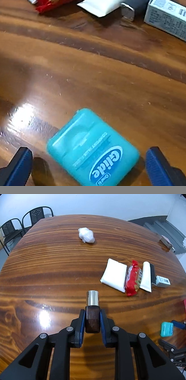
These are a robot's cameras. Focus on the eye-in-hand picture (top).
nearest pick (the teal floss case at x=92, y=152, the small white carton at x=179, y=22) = The teal floss case
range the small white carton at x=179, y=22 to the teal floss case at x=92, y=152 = 13.7 cm
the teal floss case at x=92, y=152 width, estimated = 4.9 cm
